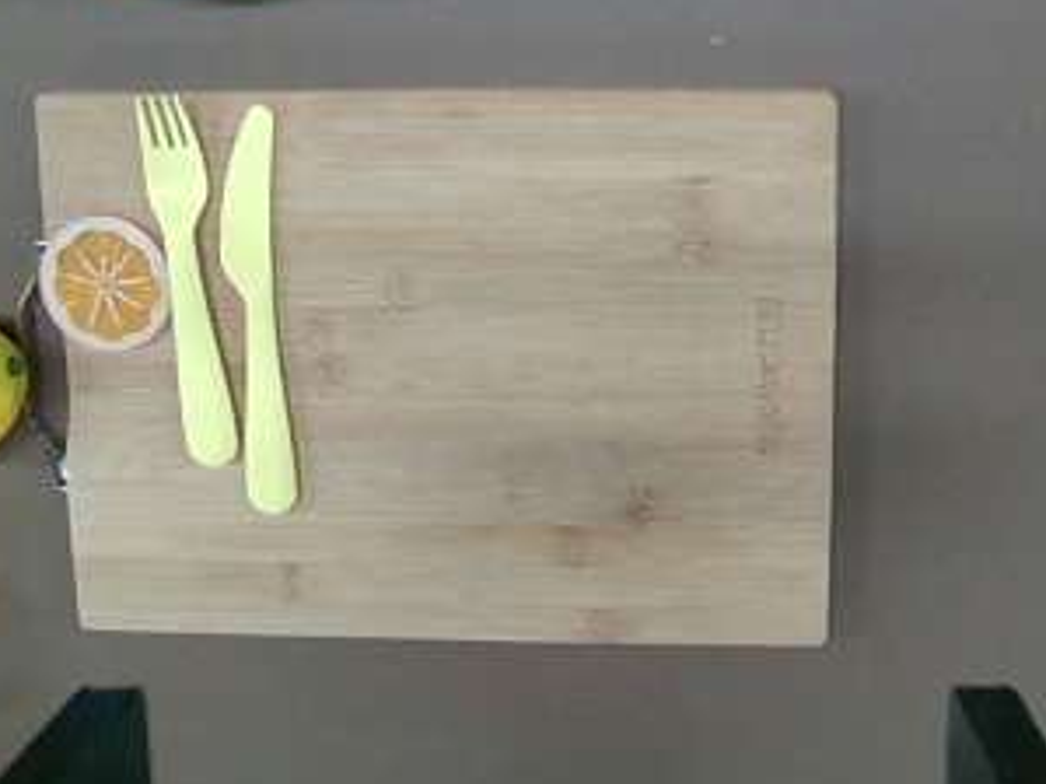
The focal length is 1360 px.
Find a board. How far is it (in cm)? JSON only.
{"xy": [523, 400], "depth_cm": 56.6}
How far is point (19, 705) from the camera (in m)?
0.612
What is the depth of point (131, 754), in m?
0.147
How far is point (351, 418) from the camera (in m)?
0.571
